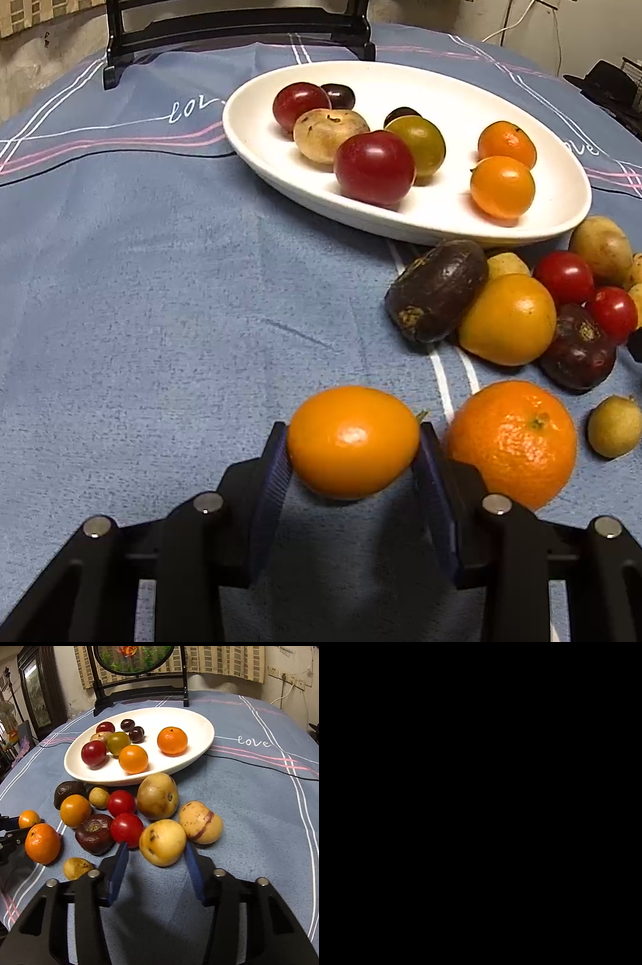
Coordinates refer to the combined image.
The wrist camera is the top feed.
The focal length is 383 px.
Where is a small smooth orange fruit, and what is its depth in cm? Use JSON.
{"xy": [354, 449], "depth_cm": 9.8}
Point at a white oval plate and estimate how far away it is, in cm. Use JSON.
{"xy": [414, 232], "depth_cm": 16.2}
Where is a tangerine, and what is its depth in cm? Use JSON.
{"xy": [513, 443], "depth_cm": 10.0}
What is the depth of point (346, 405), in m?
0.105
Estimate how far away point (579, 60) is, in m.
1.001
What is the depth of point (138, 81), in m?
0.321
